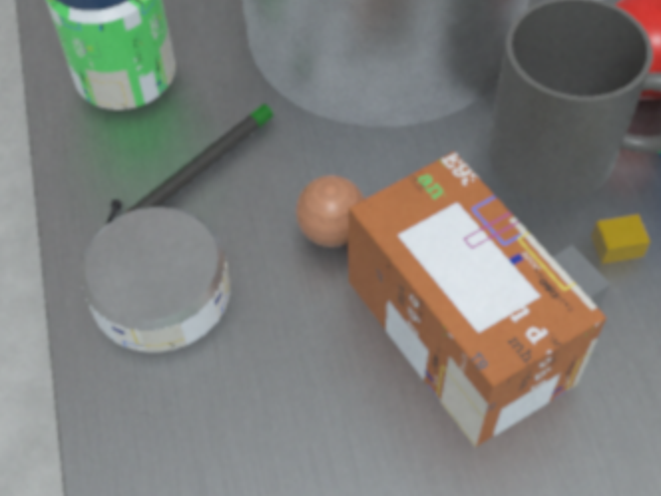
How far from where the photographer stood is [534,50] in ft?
2.053

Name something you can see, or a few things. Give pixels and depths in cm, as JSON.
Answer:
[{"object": "mug", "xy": [576, 130], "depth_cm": 57.4}, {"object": "marker", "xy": [206, 160], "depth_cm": 64.0}, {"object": "can", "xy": [156, 279], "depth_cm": 56.1}]

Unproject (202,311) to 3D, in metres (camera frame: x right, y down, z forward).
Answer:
(-0.073, 0.036, 0.556)

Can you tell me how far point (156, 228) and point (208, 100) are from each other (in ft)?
0.448

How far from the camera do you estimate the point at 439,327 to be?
1.644 ft

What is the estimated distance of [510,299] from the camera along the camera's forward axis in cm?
50.1

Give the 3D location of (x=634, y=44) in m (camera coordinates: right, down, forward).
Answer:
(0.176, -0.118, 0.592)

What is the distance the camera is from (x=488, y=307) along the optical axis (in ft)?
1.636

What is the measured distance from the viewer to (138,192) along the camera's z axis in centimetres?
64.0

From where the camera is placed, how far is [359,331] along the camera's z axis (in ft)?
1.903

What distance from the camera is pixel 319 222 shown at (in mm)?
583

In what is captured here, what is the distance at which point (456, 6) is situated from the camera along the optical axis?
58.6 centimetres
